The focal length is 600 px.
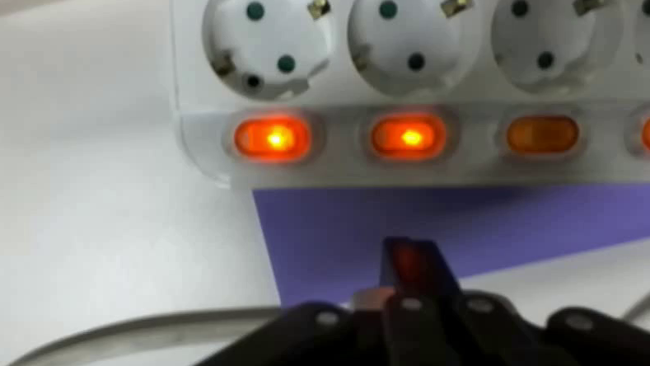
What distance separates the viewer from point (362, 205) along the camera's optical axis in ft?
0.743

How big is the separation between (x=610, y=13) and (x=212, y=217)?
0.148 metres

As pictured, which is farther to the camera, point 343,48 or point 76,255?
point 76,255

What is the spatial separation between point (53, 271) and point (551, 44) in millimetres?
195

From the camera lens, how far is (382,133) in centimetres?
18.7

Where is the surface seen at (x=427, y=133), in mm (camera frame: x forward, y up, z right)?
(187, 15, 31)

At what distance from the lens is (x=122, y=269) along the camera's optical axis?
22.8 centimetres

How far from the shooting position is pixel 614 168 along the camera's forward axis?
0.195 meters

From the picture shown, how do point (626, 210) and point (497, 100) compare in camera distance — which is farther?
point (626, 210)

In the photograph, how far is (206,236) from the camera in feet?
0.747

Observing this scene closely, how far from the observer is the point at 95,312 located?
0.231 m

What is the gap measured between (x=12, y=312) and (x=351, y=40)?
165 mm

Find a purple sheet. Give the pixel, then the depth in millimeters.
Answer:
(343, 234), 229 millimeters

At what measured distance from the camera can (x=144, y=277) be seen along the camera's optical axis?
229 millimetres

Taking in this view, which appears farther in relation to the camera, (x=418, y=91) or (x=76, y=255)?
(x=76, y=255)

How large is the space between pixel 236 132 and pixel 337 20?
4.4 cm

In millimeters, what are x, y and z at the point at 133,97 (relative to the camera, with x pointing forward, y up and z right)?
(217, 31, -69)

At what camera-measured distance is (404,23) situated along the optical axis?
0.197 metres
